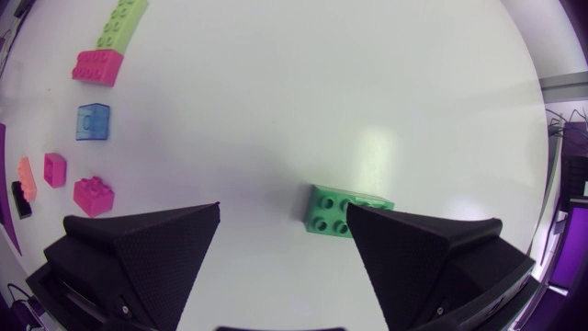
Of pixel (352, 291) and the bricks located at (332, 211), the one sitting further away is pixel (352, 291).
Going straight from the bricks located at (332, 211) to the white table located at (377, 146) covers 6.4 centimetres.
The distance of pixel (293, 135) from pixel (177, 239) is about 10.6 centimetres.
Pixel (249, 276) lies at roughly 15.3 centimetres from the camera.
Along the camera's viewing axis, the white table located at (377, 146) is 15.6 centimetres out.
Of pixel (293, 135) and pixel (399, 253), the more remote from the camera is pixel (293, 135).
